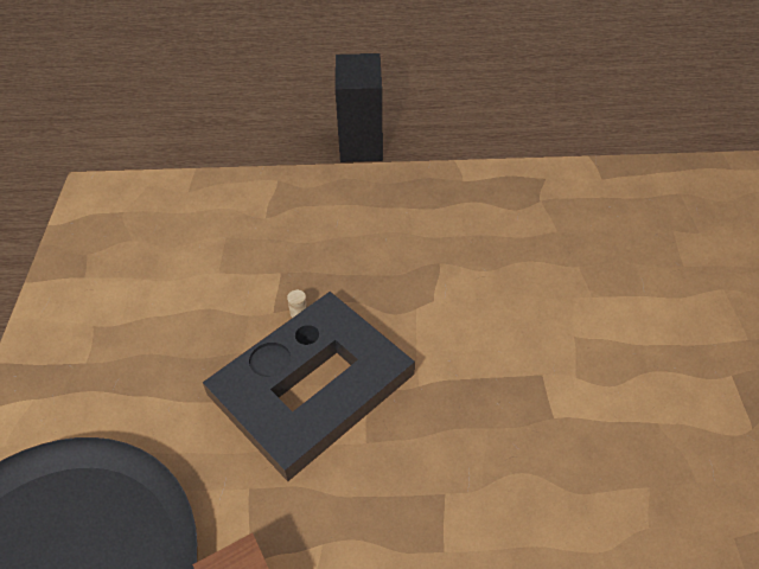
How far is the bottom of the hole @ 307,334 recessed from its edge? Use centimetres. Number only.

2

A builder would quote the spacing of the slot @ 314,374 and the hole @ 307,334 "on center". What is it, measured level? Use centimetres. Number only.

6

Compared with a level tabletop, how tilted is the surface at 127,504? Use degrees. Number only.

0

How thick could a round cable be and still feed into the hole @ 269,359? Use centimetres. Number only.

5

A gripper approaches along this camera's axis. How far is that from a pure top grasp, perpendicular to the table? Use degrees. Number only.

41

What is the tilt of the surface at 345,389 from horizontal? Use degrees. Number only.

0

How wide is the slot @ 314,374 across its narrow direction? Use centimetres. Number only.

4

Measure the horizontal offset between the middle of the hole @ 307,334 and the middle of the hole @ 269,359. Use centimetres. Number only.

5

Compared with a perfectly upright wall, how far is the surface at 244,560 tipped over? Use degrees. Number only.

90

